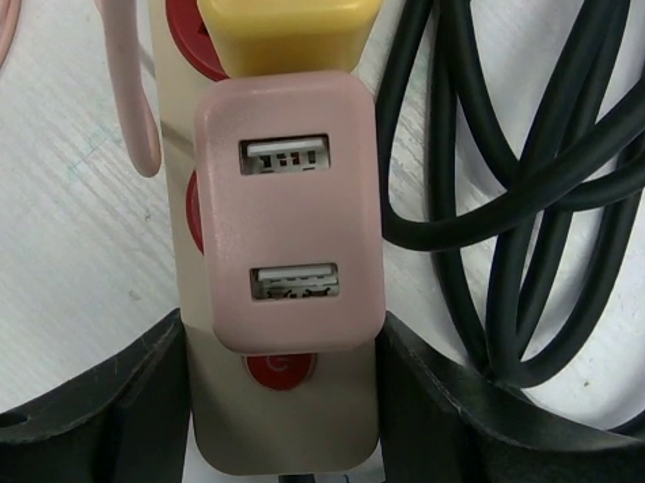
<question>Estimate the distance from the camera to the pink plug near 285,210. Measure in millimeters. Return JSON.</question>
<answer>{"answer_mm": 91}</answer>
<question>Can you tell me which is farther away, the point at 71,97 or the point at 118,474? Return JSON.</question>
<answer>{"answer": "point at 71,97"}</answer>
<question>How far is the point at 470,442 from where the picture was taken? Measure in millimeters. Return JSON.</question>
<answer>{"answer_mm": 71}</answer>
<question>Can you tell me whether the point at 462,228 or the point at 371,48 is closer to the camera? Return JSON.</question>
<answer>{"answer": "point at 462,228"}</answer>
<question>How far does the point at 361,144 lie from the point of view of this shot? Measure in millimeters. Return JSON.</question>
<answer>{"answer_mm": 92}</answer>
